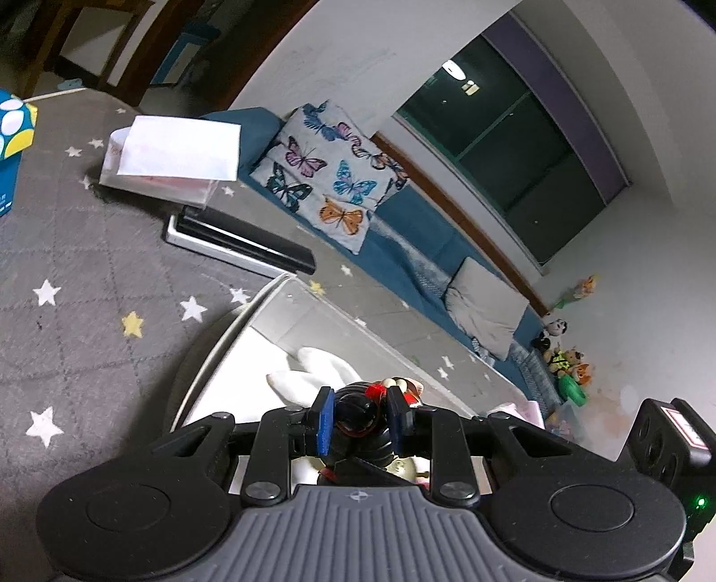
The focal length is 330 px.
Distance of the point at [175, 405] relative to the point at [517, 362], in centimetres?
approx 247 cm
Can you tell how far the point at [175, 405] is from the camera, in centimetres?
19 cm or so.
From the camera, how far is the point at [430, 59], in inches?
About 56 in.
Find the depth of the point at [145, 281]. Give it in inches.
The camera is 9 in from the point at [145, 281].
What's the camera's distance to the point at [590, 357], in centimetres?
Its depth is about 202 cm.
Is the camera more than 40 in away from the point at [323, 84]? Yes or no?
Yes.
